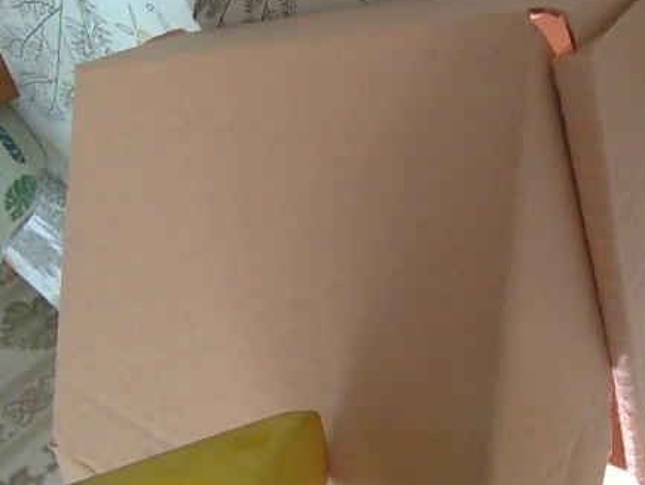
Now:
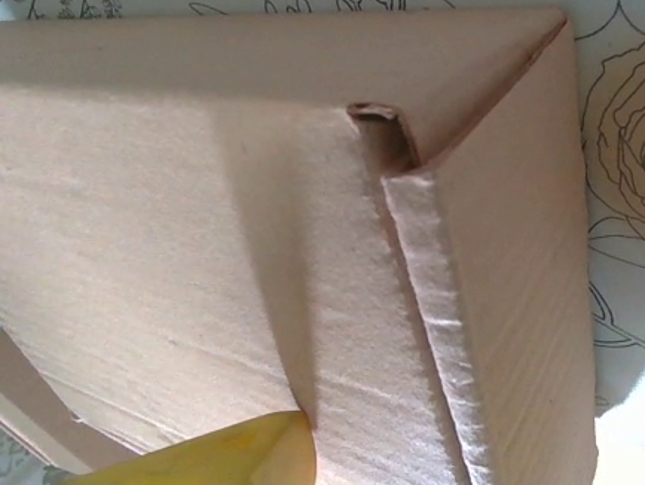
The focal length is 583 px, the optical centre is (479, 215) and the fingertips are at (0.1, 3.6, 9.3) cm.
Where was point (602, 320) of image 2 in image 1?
out of view
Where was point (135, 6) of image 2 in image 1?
[309, 4]
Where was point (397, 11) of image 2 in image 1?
out of view
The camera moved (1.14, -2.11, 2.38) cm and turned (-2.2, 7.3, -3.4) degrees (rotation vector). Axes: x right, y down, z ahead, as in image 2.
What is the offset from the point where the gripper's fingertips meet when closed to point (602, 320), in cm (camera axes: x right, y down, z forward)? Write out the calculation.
In image 1: out of view, so can't triangulate
Depth by eye ≈ 11.2 cm
Right of the camera = (x - centre x) × depth / focal length = (602 - 479) × 11.2 / 583 = 2.4 cm
Down from the camera = (y - centre y) × depth / focal length = (320 - 215) × 11.2 / 583 = 2.0 cm
Offset = (right, down, depth) - fingertips = (2.4, 2.0, 11.2) - (0.1, 3.6, 9.3) = (2.3, -1.6, 1.9) cm
Would the fingertips close on that exact spot? no
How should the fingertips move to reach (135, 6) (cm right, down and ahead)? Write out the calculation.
In image 1: (309, 4)
Lens distortion: small
Without the rotation = (309, 4) rotated by (2.2, -7.3, 3.4) degrees = (236, -45)
Shift in x = 236 - 135 = 101 px
Pixels from centre = 236 - 479 = -243 px
Depth = (focal length × move right - pixels from centre × move ahead) / shift = (583 × 1.14 - (-243) × 2.38) / 101 = (664.62 - (-578.34)) / 101 = 1242.96 / 101 = 12.3 cm
Right of the camera ≈ -7.4 cm
Down from the camera ≈ -4.5 cm
Offset = (right, down, depth) - fingertips = (-7.4, -4.5, 12.3) - (0.1, 3.6, 9.3) = (-7.5, -8.1, 3.0) cm
Would the fingertips close on that exact spot? no
